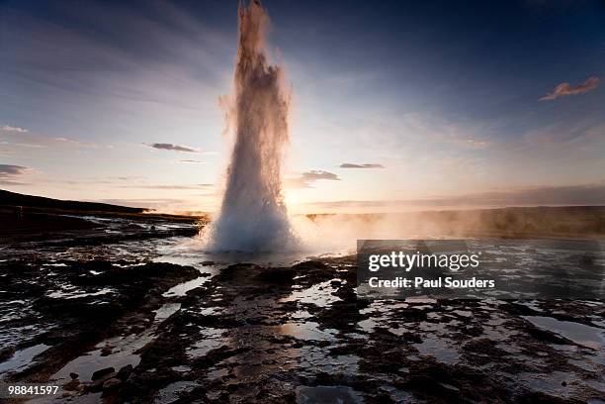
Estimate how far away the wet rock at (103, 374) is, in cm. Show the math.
Edge pixels: (90, 377), (114, 369)
Physical size ~ 40.1 cm
Size in the image = sqrt((114 - 90)**2 + (377 - 369)**2) = 25 px
Focal length ~ 330 px
Depth = focal length * physical size / size in the image = 330 * 40.1 / 25 = 529.3 cm
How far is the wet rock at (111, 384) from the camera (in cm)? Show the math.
Edge pixels: (102, 387), (121, 380)
Physical size ~ 29.6 cm
Size in the image = sqrt((121 - 102)**2 + (387 - 380)**2) = 20 px
Depth = focal length * physical size / size in the image = 330 * 29.6 / 20 = 488.4 cm
